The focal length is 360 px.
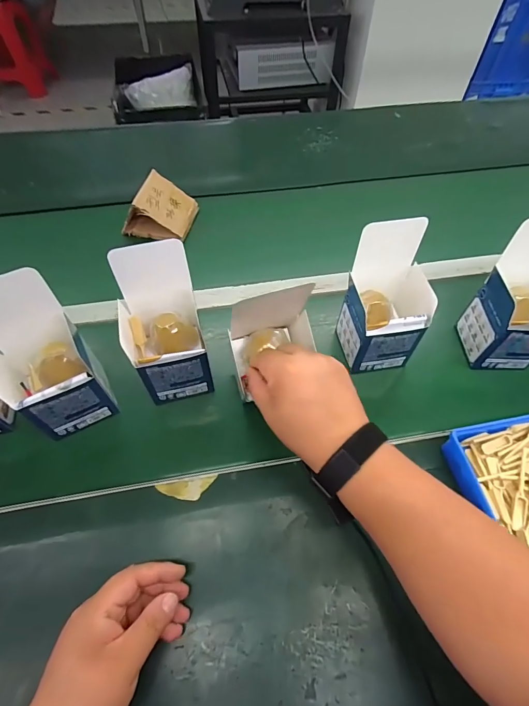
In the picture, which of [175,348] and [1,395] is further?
[175,348]

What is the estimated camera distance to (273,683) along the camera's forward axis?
32.0 cm

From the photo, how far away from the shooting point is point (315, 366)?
0.991ft

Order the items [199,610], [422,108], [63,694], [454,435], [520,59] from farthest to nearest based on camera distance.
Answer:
[520,59] > [422,108] > [454,435] > [199,610] > [63,694]

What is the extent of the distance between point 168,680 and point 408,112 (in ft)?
3.81

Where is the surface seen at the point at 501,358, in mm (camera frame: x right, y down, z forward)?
(323, 8, 489)

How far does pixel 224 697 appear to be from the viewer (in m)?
0.31

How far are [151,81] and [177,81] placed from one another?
157mm

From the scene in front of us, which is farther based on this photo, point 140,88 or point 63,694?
point 140,88

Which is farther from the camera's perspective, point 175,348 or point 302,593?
point 175,348

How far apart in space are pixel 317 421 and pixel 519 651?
0.19 m

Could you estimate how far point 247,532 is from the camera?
0.39 meters

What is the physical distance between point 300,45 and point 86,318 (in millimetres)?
1877

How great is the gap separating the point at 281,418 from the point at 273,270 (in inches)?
25.50

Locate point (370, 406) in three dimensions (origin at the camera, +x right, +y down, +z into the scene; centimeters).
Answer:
(15.4, 7.8, 52.0)

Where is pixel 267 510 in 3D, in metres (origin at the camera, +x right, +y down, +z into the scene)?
(0.004, 0.176, 0.400)

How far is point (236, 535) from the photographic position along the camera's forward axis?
39.1cm

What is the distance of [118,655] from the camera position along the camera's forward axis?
271mm

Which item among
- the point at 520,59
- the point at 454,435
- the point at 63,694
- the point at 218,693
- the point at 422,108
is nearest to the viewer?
the point at 63,694

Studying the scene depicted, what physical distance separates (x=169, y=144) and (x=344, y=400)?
0.92 m

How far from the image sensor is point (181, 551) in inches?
15.04

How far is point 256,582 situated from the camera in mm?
367

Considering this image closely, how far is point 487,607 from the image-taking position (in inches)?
9.36
